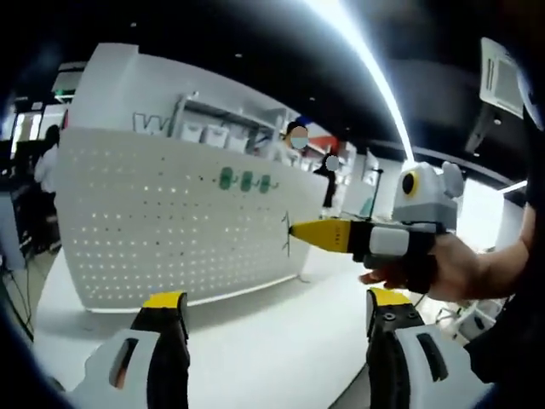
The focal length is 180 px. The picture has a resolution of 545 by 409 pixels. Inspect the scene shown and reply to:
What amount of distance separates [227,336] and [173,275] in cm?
17.8

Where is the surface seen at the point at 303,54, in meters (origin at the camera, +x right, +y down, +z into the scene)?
(0.382, -2.085, 1.768)

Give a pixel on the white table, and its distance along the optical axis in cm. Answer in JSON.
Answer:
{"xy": [255, 341], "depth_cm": 31.9}

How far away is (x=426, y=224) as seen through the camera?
0.12m

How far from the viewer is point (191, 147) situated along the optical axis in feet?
0.93

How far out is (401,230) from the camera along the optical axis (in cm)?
11.5

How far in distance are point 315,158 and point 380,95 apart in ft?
6.65

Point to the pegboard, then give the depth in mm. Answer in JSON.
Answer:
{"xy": [170, 226], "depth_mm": 298}

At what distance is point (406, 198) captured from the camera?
15.7 cm

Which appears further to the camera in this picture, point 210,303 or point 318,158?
point 318,158

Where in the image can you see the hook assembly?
(288, 230)

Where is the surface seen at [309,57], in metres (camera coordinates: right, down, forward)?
(0.472, -2.083, 1.826)

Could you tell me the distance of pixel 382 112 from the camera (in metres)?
2.83

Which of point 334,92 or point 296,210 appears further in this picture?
point 334,92

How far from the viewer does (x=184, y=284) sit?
0.35m

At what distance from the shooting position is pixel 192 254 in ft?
1.13

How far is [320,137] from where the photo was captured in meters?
4.28

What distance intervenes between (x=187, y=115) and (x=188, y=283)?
8.452 ft

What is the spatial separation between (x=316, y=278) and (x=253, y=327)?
366 mm
